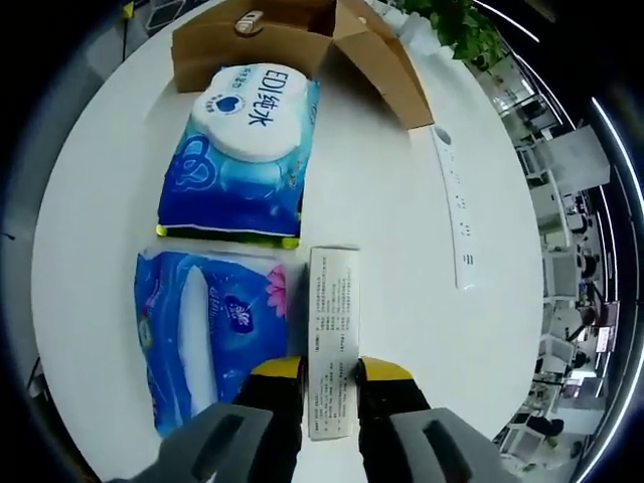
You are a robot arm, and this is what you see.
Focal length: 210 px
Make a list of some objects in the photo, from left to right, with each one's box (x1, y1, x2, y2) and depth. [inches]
blue wet wipes pack: [134, 252, 288, 436], 3.3 in
blue wet wipes pack: [158, 63, 319, 236], 3.9 in
white power strip: [431, 125, 477, 290], 10.1 in

